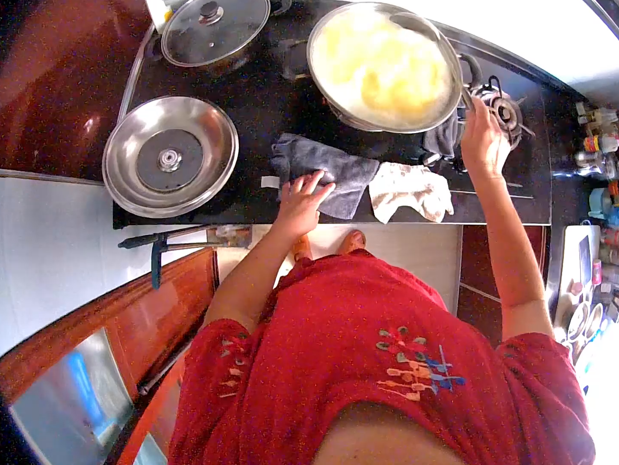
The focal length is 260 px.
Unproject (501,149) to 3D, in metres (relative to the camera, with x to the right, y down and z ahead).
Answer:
(0.277, -0.127, 0.298)

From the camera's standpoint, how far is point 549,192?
23.73 inches

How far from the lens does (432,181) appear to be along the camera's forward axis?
1.839 ft

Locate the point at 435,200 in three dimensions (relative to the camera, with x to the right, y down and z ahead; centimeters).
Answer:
(29.7, -7.7, 56.8)

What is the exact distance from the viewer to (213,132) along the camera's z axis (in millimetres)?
520

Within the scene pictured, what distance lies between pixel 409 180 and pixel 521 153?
1.564 ft

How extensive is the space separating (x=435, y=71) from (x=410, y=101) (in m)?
0.105

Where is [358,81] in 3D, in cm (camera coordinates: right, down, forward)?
(7.6, -27.8, 42.2)

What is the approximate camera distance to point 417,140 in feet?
1.852

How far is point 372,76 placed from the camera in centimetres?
42.1

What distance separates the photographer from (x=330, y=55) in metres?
0.418

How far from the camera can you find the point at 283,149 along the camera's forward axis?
54.6 cm

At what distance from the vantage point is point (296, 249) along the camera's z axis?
1.335 metres

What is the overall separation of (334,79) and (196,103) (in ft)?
1.107

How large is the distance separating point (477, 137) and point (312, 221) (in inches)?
12.85

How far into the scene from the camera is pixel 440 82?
41.9 cm
